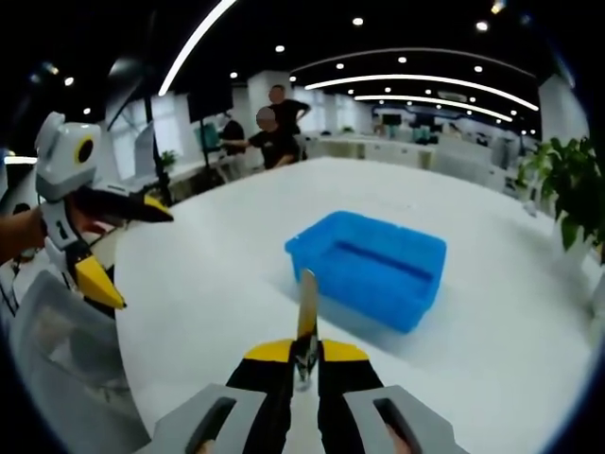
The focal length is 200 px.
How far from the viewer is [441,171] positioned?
3.470ft

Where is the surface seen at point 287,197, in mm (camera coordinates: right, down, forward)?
(-48, -117, 537)

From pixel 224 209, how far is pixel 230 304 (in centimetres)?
35.2

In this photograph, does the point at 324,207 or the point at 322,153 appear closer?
the point at 324,207

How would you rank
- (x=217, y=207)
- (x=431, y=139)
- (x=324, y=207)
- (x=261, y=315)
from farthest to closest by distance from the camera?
(x=431, y=139)
(x=217, y=207)
(x=324, y=207)
(x=261, y=315)

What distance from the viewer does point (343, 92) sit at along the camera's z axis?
4.255 meters

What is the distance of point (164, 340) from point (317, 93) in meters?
5.534

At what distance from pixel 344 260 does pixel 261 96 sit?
157.24 inches

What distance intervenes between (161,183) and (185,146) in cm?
342.3

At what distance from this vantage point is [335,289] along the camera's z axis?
0.208m

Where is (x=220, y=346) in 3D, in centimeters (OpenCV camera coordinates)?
(-8.6, 10.9, 17.1)

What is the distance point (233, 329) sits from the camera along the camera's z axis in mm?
190

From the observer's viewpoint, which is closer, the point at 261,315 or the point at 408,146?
the point at 261,315

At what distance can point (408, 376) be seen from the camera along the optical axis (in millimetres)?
128

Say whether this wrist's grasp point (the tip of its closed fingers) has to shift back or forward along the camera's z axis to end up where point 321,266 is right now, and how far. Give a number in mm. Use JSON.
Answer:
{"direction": "forward", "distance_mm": 80}

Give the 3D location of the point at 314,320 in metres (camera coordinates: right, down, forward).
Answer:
(0.004, 0.036, 0.084)

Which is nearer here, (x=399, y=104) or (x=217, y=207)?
(x=217, y=207)

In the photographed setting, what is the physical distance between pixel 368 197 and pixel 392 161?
210.7 centimetres

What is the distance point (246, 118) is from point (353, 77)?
255.8 cm

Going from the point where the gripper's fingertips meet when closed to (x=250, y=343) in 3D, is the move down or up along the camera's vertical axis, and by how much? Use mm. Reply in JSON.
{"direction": "down", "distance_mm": 41}

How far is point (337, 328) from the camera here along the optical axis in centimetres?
18.6

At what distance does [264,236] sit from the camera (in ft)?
1.169

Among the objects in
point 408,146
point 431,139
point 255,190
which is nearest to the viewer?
point 255,190

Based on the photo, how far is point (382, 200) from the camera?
18.70 inches

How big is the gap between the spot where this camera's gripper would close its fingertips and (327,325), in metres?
0.073

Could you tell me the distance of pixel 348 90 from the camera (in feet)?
13.886

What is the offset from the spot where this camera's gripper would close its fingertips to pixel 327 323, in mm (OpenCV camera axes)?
(19, 24, 68)
